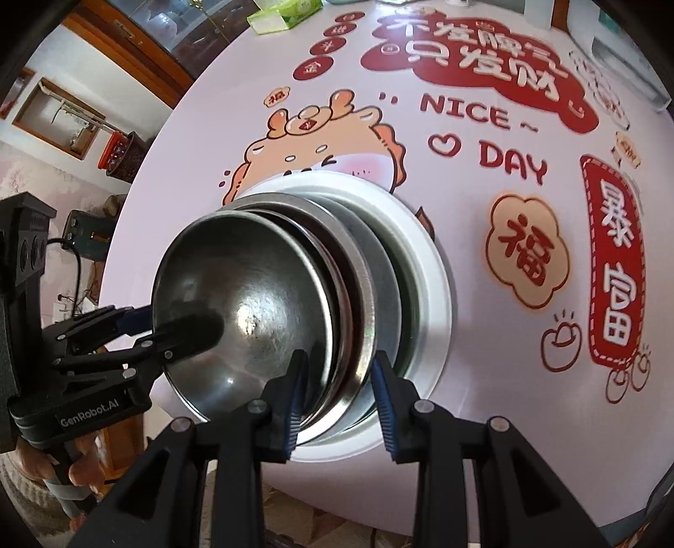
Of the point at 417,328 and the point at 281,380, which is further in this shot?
the point at 417,328

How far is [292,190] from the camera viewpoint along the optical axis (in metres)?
0.196

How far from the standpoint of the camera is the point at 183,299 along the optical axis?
13.6 cm

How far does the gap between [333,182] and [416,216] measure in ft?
0.225

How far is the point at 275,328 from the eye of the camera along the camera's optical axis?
0.131m

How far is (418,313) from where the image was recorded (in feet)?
0.520

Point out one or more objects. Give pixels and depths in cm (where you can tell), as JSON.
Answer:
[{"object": "white-rimmed plate", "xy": [434, 295], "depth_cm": 15.7}, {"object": "green tissue box", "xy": [291, 13]}, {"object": "small bowl", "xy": [252, 274], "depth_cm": 13.1}]

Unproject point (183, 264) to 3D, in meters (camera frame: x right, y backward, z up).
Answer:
(-0.091, -0.132, 0.015)

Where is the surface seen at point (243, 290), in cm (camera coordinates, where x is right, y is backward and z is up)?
(-5.2, -13.5, 0.0)

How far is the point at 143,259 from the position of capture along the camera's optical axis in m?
0.274

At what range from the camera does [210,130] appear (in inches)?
10.86

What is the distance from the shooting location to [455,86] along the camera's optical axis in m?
0.190

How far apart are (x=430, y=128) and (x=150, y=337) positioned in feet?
0.879

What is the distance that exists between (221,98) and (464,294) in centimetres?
42.6

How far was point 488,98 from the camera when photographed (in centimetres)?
17.9

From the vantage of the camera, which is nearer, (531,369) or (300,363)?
(300,363)

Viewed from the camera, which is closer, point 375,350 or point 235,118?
point 375,350

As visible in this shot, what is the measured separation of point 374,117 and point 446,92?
89 millimetres
